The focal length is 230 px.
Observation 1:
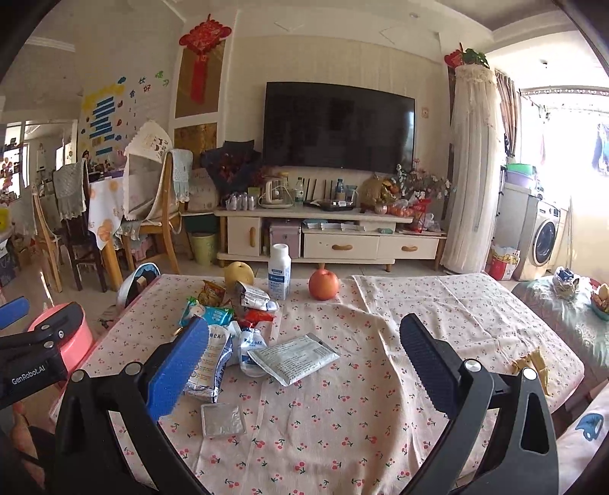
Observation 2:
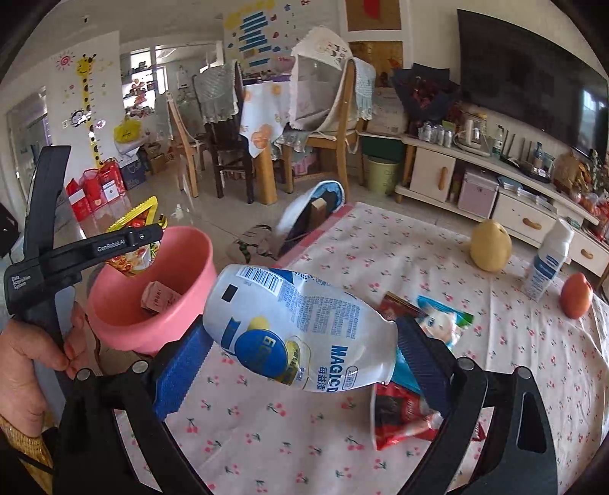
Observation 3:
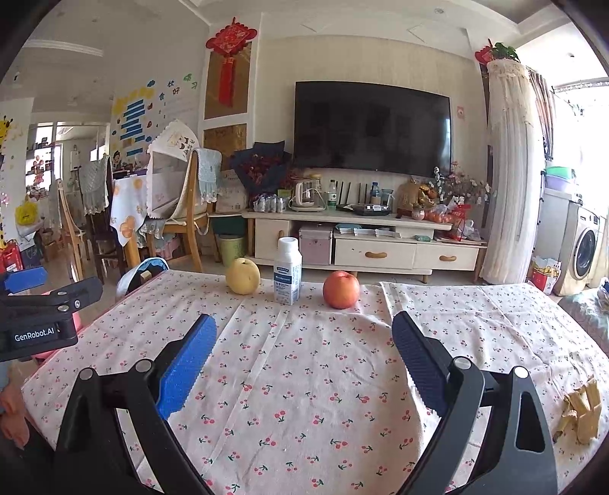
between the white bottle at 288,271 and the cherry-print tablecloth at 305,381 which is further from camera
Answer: white bottle
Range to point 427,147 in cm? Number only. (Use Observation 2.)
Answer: 110.8
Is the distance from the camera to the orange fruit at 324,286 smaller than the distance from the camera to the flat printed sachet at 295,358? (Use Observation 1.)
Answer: No.
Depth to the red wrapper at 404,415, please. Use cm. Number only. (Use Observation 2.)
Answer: 15.5
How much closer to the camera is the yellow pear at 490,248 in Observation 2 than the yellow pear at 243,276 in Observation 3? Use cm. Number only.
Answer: 21.7
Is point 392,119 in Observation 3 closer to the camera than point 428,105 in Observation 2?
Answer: No.
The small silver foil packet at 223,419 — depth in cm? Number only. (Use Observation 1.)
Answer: 25.4
